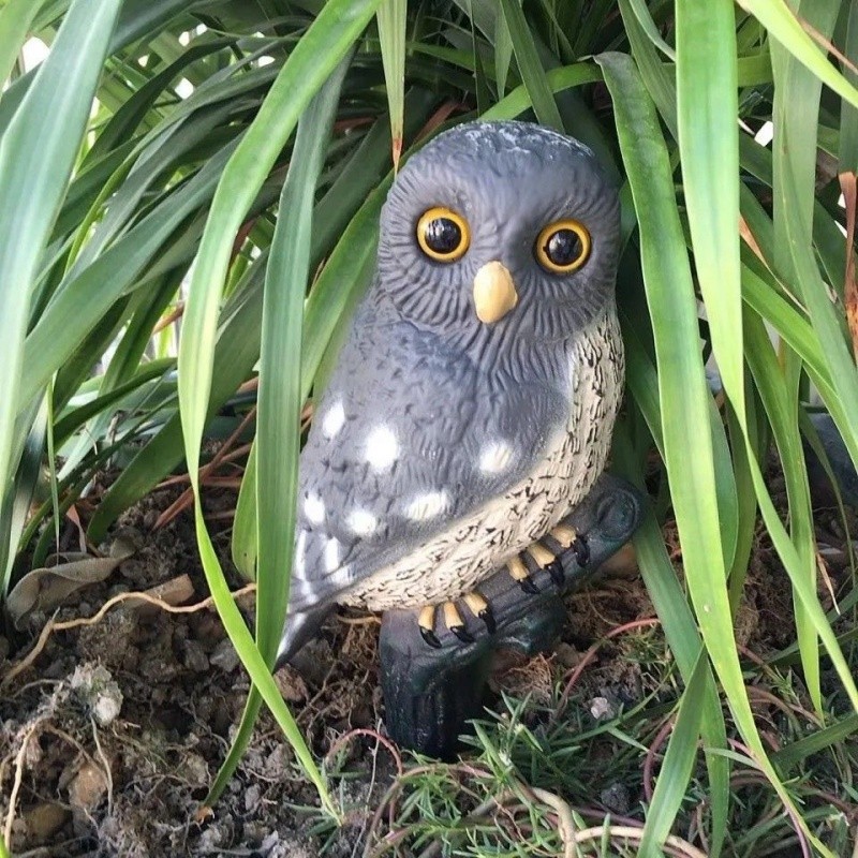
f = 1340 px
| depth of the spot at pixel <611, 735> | 55.2cm |
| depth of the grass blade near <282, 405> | 43.3cm |
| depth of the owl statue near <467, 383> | 45.6cm |
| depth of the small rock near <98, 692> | 54.4cm |
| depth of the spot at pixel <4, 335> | 39.1cm |
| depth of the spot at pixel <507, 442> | 45.5cm |
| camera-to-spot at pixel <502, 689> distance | 57.3cm |
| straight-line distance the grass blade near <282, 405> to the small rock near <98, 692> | 18.2cm |
